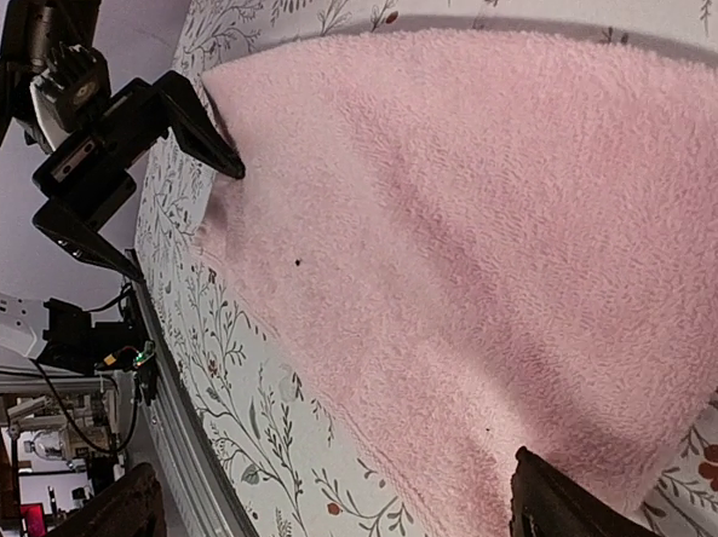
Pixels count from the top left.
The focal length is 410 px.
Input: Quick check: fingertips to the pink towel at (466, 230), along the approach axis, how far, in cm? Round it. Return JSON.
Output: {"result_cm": 5}
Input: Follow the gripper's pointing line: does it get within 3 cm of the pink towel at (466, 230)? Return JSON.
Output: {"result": false}
